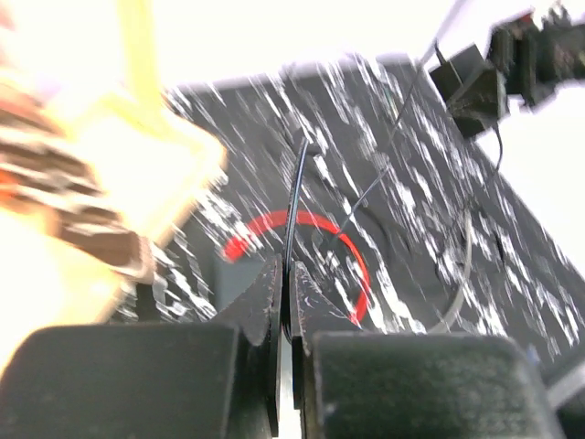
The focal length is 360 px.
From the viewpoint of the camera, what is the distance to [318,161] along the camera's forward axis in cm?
67.1

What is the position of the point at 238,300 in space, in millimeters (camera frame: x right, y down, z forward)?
(-15, 21, 96)

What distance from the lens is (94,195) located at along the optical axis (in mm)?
272

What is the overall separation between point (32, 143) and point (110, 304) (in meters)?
0.297

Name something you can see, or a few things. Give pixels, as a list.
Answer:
- thin black cord (294, 206)

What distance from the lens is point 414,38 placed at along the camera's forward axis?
0.834 m

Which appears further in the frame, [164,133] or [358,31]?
[358,31]

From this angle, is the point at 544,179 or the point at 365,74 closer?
the point at 544,179

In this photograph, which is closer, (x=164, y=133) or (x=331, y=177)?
(x=164, y=133)

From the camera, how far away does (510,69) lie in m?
0.351

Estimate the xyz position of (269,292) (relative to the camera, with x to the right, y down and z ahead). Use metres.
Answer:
(-0.007, 0.020, 0.102)

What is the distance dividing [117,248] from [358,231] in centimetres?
39.5

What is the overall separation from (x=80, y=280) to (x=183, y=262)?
13.5cm

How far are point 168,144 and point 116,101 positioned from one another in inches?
4.18

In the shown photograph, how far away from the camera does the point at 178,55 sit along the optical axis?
23.77 inches

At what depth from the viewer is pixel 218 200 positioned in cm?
58.5

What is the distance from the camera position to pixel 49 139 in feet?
0.707

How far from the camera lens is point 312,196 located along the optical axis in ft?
2.071
